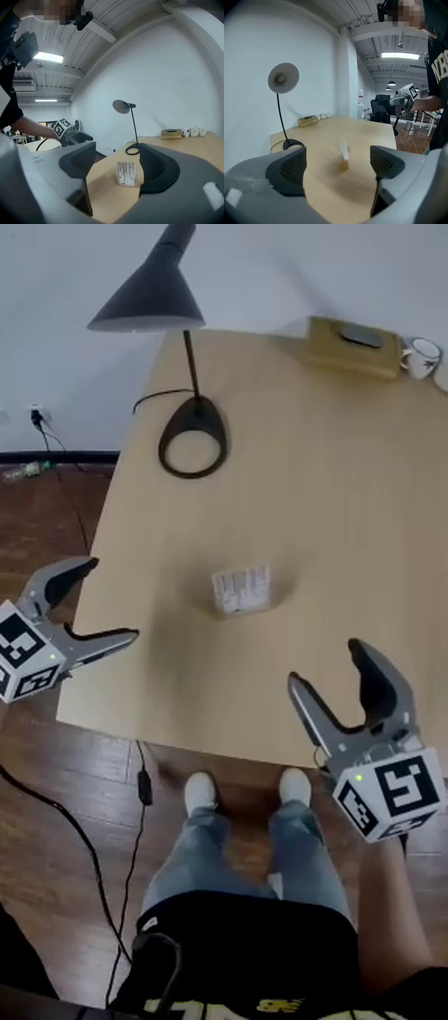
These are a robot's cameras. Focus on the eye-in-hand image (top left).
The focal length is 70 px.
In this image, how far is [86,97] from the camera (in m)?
2.18

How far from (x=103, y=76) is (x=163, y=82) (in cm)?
130.3

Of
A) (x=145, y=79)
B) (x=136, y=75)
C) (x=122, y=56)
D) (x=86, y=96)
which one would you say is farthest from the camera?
(x=86, y=96)

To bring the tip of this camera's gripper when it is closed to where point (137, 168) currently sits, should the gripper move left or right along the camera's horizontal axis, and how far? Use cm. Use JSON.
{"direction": "right", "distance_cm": 14.8}

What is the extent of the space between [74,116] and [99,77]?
3077 mm

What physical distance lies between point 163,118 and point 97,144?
1830 mm

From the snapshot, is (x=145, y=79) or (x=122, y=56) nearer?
(x=145, y=79)

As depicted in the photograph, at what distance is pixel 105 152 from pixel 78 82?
2.83 m

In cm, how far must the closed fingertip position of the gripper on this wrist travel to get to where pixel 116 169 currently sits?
40.4

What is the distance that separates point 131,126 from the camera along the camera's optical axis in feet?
3.35

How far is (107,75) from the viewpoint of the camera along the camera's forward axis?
4.466 ft

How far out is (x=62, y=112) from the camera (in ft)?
15.95

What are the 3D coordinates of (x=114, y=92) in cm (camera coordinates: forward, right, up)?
(123.7, 5.2, 38.1)

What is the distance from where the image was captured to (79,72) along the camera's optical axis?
219.5cm

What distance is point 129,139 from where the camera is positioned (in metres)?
1.06

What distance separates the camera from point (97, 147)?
187.2cm

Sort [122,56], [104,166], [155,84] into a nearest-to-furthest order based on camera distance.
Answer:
1. [104,166]
2. [155,84]
3. [122,56]

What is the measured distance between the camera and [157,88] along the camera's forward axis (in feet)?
2.31

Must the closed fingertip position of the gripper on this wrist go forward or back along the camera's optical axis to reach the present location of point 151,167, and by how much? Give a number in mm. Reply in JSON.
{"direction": "back", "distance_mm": 50}

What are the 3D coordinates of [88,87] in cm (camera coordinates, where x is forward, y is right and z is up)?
(204.3, -75.2, 78.3)

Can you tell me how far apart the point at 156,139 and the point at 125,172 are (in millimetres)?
624

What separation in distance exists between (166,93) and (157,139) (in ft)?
1.83

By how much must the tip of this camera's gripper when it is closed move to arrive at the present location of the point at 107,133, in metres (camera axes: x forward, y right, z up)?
(1.359, -0.099, -0.438)

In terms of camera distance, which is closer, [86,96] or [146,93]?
[146,93]

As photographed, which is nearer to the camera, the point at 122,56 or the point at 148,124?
the point at 148,124

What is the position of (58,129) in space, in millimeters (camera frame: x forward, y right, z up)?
(273, -257, -83)

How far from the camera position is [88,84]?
2.10m
